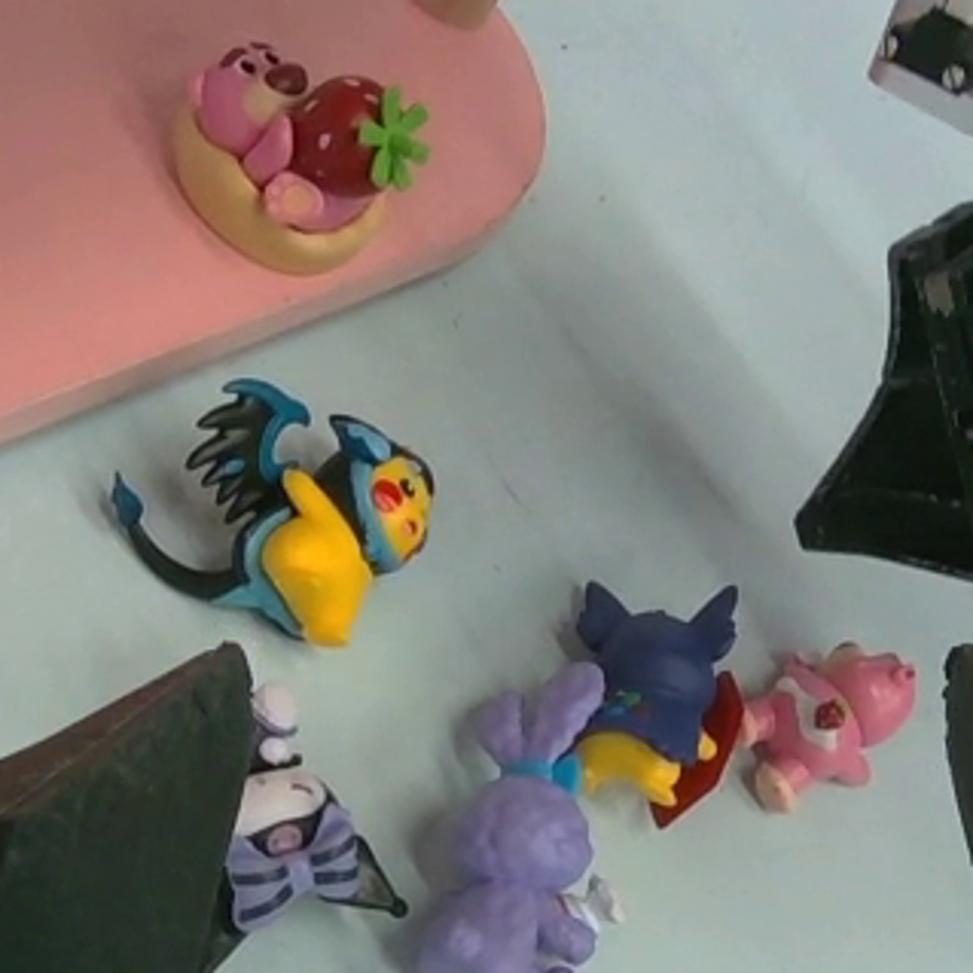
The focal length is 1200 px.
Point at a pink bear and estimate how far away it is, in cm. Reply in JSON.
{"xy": [828, 709], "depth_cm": 36.2}
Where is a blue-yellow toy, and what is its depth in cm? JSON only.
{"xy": [340, 526], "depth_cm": 30.5}
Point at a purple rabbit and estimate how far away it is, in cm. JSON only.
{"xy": [495, 944], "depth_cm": 27.3}
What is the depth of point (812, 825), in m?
0.380
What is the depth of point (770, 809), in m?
0.373
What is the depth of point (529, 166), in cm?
41.4
